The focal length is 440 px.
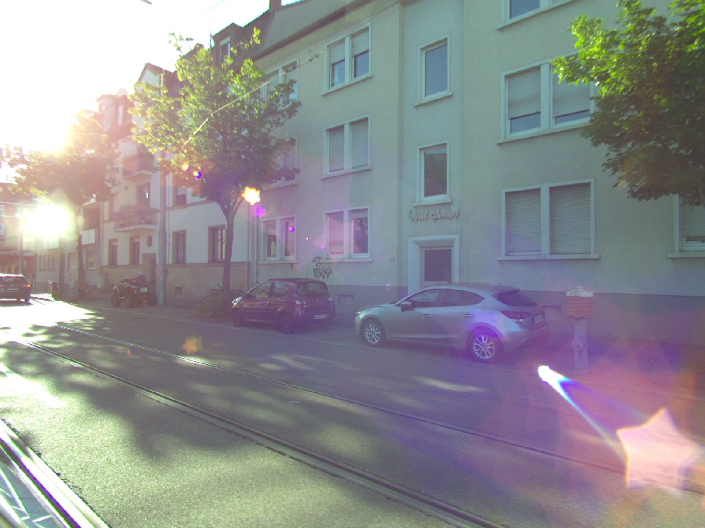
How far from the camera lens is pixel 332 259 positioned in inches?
641

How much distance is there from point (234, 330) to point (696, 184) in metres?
11.3

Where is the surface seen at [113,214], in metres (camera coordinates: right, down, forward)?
(-16.41, -3.31, 30.34)

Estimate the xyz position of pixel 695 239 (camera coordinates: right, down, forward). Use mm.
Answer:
(7280, -510, 9284)

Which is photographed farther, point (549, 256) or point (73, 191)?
point (73, 191)

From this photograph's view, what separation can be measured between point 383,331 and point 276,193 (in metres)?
10.2

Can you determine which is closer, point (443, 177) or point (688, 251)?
point (688, 251)

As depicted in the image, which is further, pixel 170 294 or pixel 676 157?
pixel 170 294

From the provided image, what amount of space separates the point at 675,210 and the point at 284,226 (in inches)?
516

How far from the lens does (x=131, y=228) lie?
25.7 metres

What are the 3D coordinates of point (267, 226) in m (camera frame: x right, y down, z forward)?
(-3.65, -1.55, 18.83)

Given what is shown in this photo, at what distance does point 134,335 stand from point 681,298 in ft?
41.1

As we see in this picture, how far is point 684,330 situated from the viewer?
9.15m

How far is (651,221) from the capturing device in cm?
957

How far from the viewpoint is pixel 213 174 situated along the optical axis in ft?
46.7

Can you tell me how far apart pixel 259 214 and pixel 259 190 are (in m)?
3.23

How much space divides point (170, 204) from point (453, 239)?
1751 centimetres

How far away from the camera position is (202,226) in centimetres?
2203

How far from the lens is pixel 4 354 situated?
322 inches

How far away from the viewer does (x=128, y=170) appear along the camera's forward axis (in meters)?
26.8

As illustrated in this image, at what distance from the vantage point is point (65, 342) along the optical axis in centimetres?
977

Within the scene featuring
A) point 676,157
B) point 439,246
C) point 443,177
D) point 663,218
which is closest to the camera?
point 676,157

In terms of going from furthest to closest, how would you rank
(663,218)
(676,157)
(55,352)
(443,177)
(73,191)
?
(73,191)
(443,177)
(663,218)
(55,352)
(676,157)
